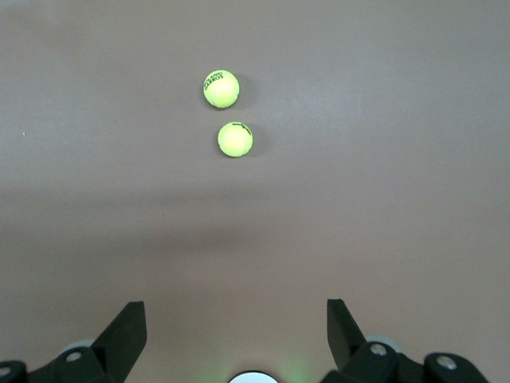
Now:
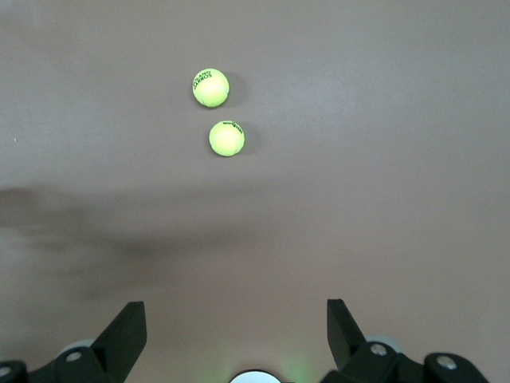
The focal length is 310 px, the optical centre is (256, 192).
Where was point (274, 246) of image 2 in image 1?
[278, 248]
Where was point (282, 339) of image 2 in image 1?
[282, 340]
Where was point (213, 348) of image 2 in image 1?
[213, 348]
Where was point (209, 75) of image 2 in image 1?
[221, 76]
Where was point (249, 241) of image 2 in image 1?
[253, 242]
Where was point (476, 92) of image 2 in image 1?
[480, 103]
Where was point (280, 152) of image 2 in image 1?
[286, 154]
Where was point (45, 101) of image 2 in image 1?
[55, 96]
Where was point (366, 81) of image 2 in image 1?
[373, 88]
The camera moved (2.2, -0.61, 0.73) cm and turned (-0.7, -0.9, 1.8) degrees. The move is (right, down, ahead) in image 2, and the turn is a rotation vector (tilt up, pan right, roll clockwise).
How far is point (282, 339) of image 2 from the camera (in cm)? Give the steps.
Match in image 1: (282, 340)
Lens distortion: small
With the camera's turn undone = (282, 340) rotated by (0.7, 0.9, -1.8) degrees = (291, 335)
Shift in x = 291 - 282 = 9 px, too small to triangulate
Depth by eye ≈ 71.0 cm
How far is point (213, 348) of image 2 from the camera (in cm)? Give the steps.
Match in image 1: (213, 348)
Lens distortion: small
With the camera's turn undone = (213, 348) rotated by (0.7, 0.9, -1.8) degrees = (223, 344)
Shift in x = 223 - 213 = 10 px
Pixels from centre = 223 - 256 = -33 px
Depth = (focal length · move right - pixels from centre · move ahead) / shift = (310 · 2.2 - (-33) · 0.73) / 10 = (682 - (-24.09)) / 10 = 706.09 / 10 = 70.6 cm
